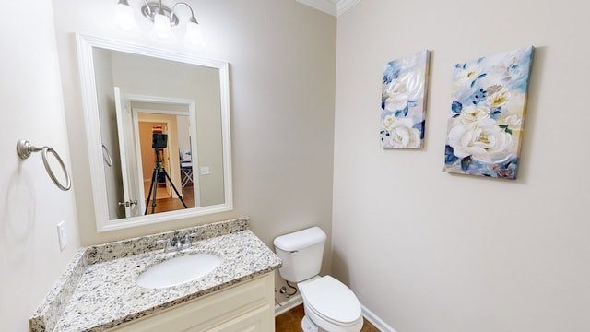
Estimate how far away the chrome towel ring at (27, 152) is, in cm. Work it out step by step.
Edges: (16, 142), (71, 184)
Actual size ≈ 22.5 cm
Size in the image = √((71 − 16)² + (184 − 142)²) = 69 px
Focal length ≈ 230 px
Depth = focal length × actual size ÷ size in the image = 230 × 22.5 ÷ 69 = 75.0 cm
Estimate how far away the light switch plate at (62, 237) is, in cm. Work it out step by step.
Edges: (60, 221), (64, 249)
Actual size ≈ 11.8 cm
Size in the image = √((64 − 60)² + (249 − 221)²) = 28 px
Depth = focal length × actual size ÷ size in the image = 230 × 11.8 ÷ 28 = 96.9 cm
